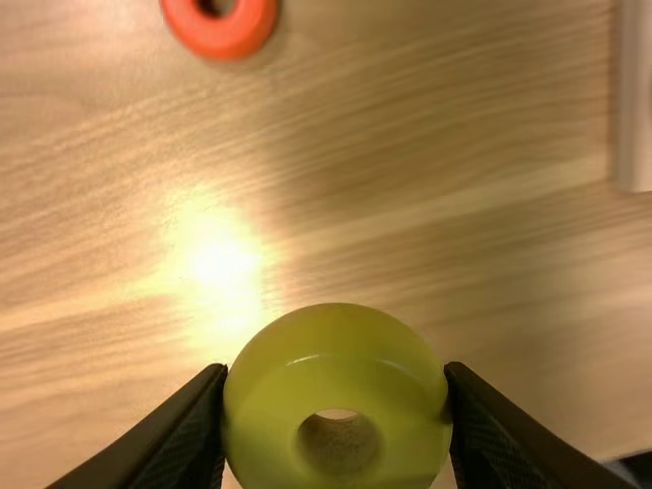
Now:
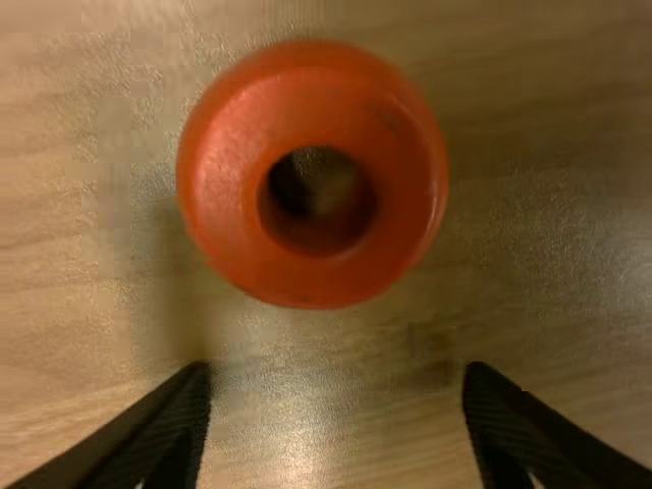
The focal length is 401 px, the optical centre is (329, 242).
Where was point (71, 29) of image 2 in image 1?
out of view
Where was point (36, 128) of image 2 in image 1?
out of view
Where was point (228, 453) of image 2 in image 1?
[177, 165]
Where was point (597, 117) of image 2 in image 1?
out of view
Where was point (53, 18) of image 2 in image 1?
out of view
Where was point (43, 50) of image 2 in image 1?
out of view
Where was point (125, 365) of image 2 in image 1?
[120, 95]
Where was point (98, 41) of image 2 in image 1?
out of view
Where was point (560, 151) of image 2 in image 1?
out of view
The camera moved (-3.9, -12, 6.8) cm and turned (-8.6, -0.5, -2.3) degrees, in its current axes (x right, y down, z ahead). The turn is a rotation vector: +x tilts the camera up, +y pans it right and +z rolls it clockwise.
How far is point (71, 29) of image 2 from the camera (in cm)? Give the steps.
Match in image 1: out of view, so can't triangulate
Depth ≈ 6.4 cm
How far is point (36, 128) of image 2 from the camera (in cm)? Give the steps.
Match in image 1: out of view, so can't triangulate
Depth ≈ 7.0 cm
